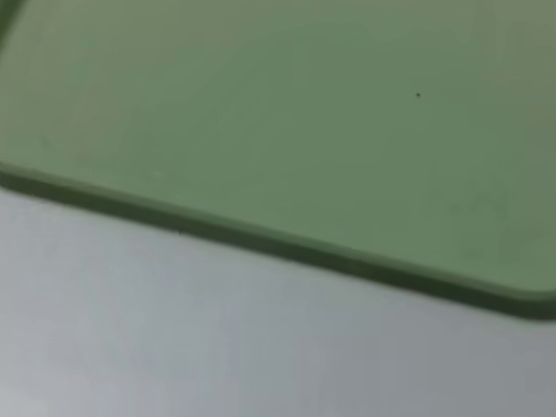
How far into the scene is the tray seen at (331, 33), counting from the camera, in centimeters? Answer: Depth: 47.0 cm.
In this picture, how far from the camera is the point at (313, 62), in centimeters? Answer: It's roughly 46.1 cm from the lens.
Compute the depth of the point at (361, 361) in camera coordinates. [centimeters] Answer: Maybe 38.9 cm.
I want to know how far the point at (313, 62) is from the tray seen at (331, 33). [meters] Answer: roughly 0.018 m
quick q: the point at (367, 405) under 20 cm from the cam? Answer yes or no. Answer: No
